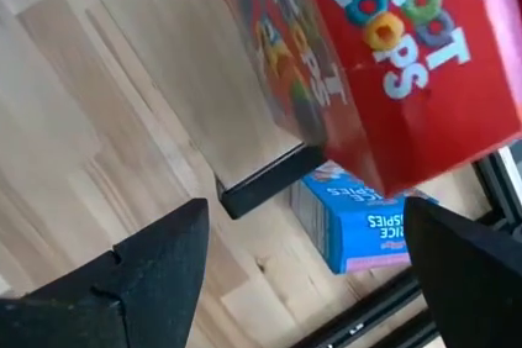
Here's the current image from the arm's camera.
The z-distance from the camera to the red cereal box at [373, 3] is 3 inches.
The straight-line distance between the gripper tips and the blue cereal box at [352, 219] is 6 inches.
